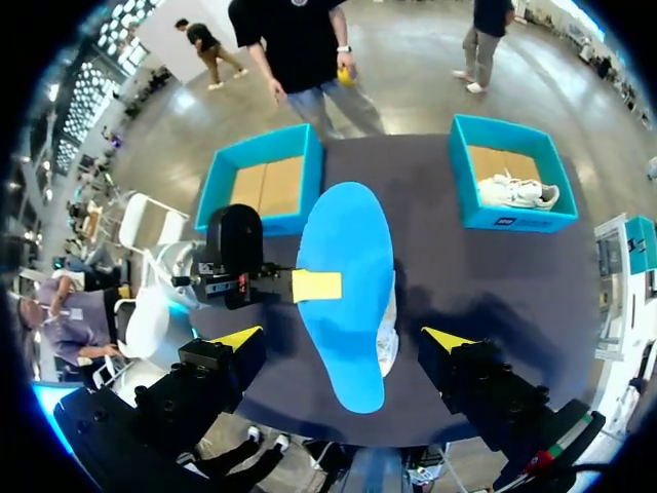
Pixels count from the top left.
What distance separates the spot at pixel x=300, y=101 from the camera? Measure in inches. Close to 36 in.
Need depth of the spot at pixel x=383, y=226 from the camera. Measure in inches. Estimated at 7 in.
Figure out whether the spot at pixel x=523, y=215 or the spot at pixel x=255, y=412 is nearer the camera. The spot at pixel x=523, y=215 is closest.
How far into the scene is the spot at pixel x=465, y=302, counting from the camera? Measure in inches. Its depth is about 19 in.
How far does the spot at pixel x=461, y=235 lie from the point of view of this shot? Measure in inches. Somewhere near 21 in.
does the camera sit more than 15 in from the spot at pixel x=458, y=255
Return a boolean. True
